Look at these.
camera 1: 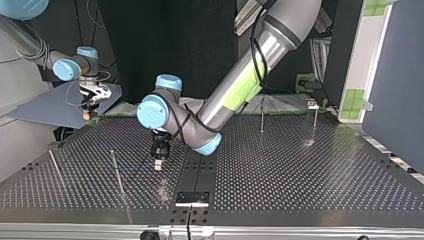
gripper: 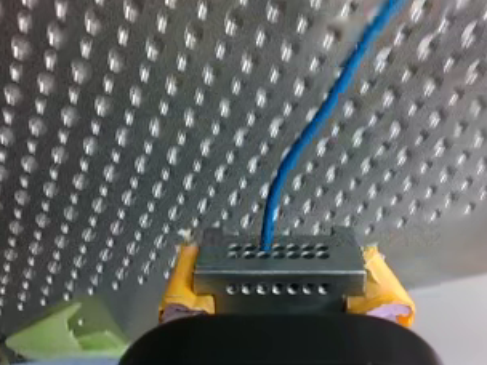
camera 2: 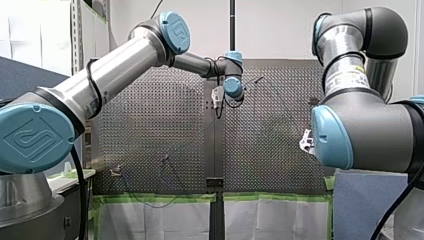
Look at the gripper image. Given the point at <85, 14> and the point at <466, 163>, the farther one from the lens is the point at <466, 163>.
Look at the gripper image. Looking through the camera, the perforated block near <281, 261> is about 11.5 centimetres away.
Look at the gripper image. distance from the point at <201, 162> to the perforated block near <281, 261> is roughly 16.8 centimetres
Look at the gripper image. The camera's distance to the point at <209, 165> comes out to 27.4 centimetres.
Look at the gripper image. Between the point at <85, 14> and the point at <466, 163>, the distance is 20.9 centimetres.
